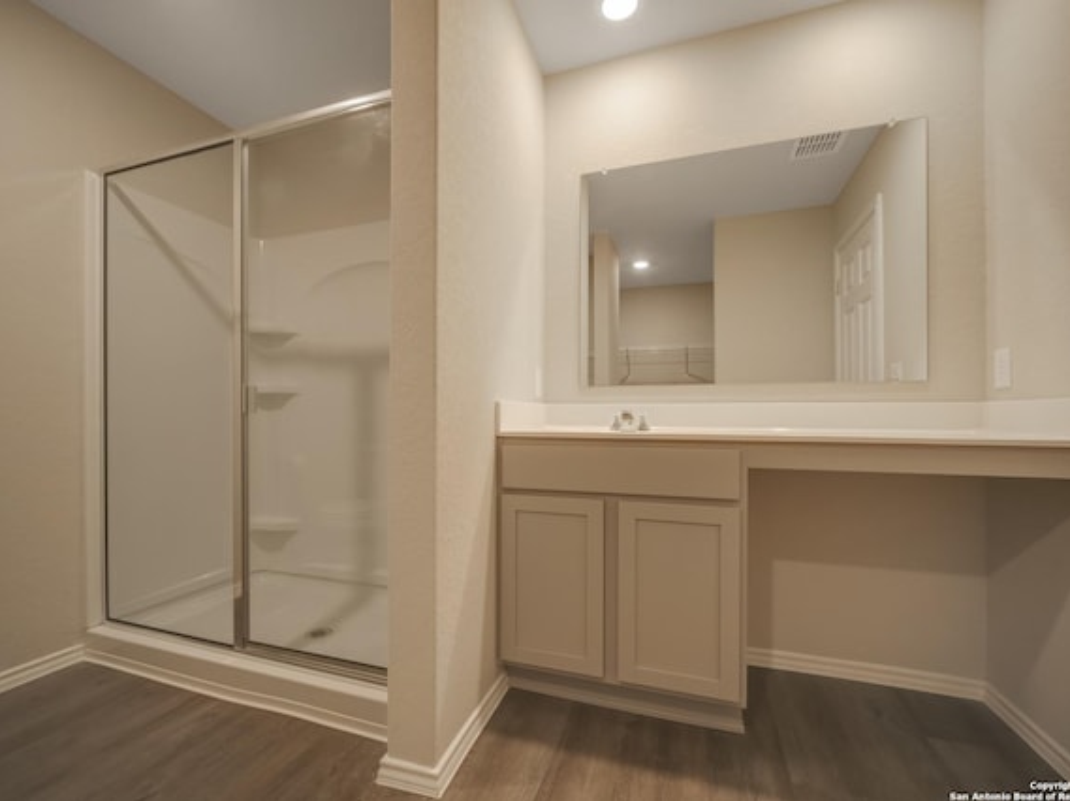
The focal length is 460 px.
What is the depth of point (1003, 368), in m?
1.404
